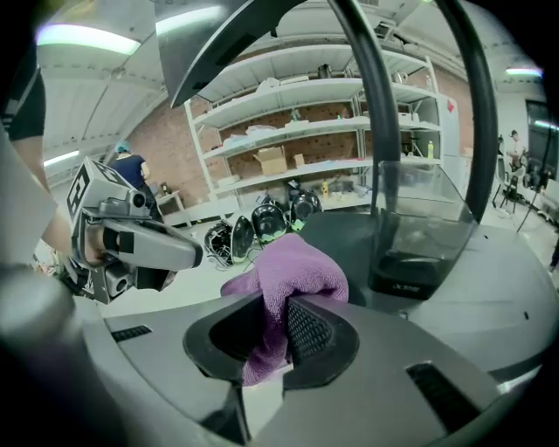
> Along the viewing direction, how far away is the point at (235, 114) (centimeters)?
Approximately 132.4 cm.
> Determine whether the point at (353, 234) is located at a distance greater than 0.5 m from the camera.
No.
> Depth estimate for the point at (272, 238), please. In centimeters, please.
Approximately 127.3 cm.
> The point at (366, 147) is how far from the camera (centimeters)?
Approximately 159.1 cm.
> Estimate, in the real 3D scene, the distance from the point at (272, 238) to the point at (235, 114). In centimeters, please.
Approximately 158.0 cm.
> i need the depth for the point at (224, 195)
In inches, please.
Approximately 86.9 in.
